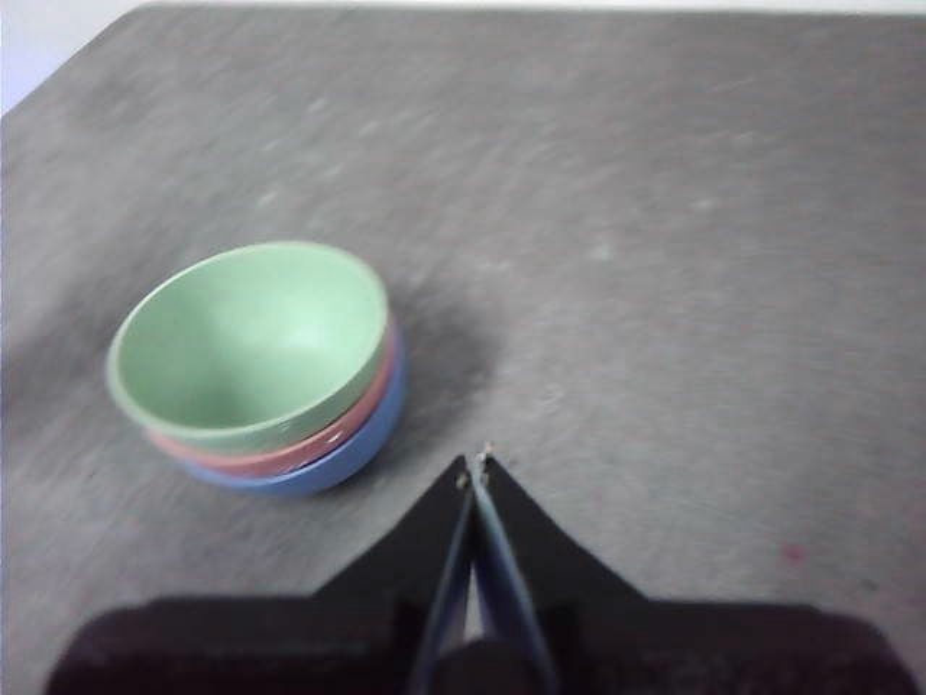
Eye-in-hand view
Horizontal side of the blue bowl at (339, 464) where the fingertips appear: right
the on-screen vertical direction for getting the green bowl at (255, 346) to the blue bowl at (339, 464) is down
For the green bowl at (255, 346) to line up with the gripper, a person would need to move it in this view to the right.
